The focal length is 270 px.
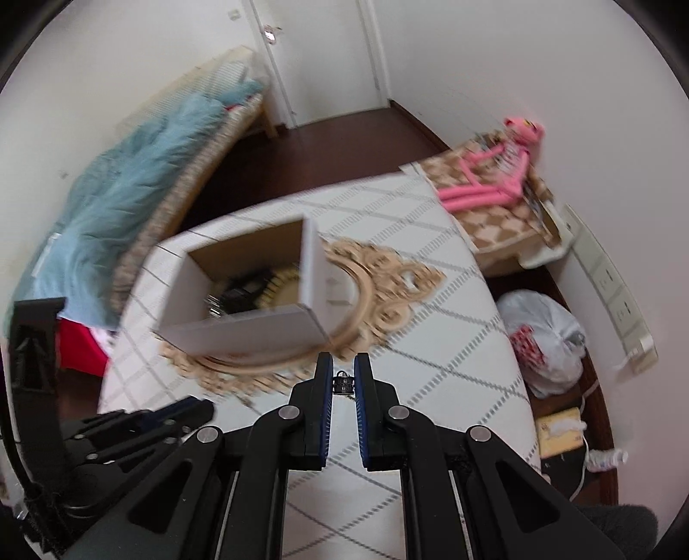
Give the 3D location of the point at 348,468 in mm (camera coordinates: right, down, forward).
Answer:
(5, 145, 185)

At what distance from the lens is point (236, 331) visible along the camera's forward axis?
0.227 m

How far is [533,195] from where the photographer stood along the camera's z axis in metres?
0.567

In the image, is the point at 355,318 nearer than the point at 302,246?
Yes

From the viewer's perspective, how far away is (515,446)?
0.159m

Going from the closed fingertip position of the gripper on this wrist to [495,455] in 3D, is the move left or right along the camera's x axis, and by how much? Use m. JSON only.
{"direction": "right", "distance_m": 0.038}

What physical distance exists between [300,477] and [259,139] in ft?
8.350

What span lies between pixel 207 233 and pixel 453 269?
0.414 meters

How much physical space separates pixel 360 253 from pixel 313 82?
7.292ft

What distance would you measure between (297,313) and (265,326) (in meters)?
0.037

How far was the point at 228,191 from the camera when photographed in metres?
1.518

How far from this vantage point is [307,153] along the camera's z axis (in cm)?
159.8

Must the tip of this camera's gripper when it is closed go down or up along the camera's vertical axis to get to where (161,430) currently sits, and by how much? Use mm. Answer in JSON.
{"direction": "down", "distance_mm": 47}

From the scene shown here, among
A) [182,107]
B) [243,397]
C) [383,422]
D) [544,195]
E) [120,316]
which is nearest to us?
[383,422]

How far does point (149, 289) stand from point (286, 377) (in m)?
0.340

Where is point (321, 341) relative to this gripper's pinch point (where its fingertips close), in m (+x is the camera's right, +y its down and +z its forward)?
(-0.022, 0.010, 0.124)

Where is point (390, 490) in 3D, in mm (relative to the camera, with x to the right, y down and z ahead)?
(38, 157, 167)

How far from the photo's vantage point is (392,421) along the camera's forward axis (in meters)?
0.071

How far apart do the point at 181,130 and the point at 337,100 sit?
160.4 centimetres

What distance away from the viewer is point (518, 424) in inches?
6.65

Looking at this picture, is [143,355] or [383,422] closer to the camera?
[383,422]

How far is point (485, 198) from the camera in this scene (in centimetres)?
62.8

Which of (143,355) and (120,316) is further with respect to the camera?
(120,316)

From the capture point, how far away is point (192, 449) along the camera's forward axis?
2.08 inches

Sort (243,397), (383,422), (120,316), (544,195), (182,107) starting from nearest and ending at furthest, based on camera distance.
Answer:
1. (383,422)
2. (243,397)
3. (120,316)
4. (544,195)
5. (182,107)

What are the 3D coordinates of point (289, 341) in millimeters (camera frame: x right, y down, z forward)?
(-51, 47, 250)

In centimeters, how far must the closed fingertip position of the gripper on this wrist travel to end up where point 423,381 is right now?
11.9
